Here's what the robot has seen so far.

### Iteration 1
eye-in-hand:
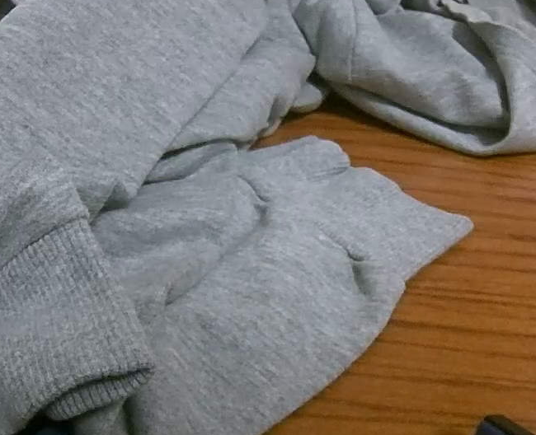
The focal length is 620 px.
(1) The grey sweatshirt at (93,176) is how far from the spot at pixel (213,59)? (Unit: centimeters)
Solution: 8.7
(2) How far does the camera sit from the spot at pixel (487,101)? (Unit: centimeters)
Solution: 29.1
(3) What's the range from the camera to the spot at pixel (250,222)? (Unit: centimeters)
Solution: 21.2

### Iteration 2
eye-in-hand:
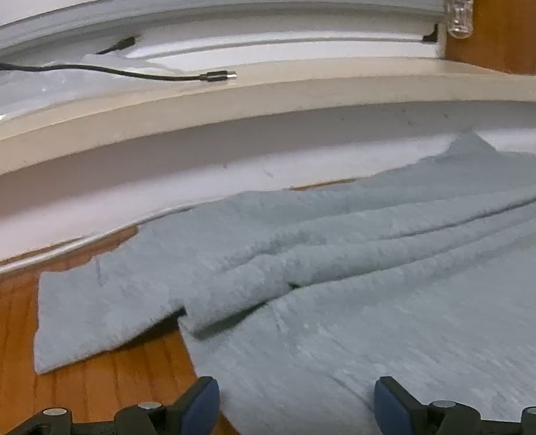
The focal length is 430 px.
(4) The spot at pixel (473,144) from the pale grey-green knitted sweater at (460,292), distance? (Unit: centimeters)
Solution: 26.7
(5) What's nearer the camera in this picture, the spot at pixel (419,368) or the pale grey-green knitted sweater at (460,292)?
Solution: spot at pixel (419,368)

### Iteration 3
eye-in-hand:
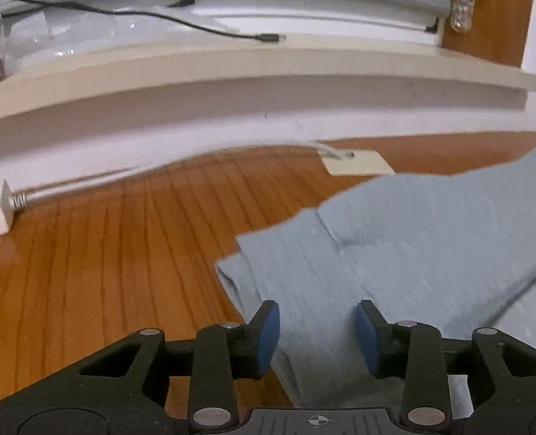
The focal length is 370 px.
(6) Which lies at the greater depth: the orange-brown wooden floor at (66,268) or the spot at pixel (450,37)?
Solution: spot at pixel (450,37)
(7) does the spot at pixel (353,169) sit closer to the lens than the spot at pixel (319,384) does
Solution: no

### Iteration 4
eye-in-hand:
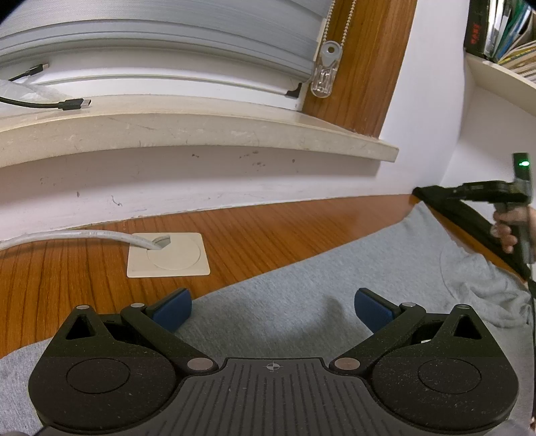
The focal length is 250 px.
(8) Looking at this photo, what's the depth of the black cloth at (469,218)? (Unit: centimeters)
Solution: 52.7
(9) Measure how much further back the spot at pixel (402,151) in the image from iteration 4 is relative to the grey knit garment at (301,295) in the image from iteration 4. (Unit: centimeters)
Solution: 27.8
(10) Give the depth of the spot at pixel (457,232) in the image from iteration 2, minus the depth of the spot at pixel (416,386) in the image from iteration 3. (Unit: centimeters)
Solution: 20.7
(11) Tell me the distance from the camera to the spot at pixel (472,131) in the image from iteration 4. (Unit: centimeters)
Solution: 61.2
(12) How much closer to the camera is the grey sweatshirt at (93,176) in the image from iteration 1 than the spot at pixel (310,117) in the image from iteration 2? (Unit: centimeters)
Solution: 21.1
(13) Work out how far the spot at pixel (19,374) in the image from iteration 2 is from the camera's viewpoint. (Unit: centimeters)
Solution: 21.1
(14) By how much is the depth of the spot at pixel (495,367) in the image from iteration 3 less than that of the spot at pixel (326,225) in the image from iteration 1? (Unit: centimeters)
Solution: 14.7
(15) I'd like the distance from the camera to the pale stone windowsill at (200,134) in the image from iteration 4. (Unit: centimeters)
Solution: 17.8
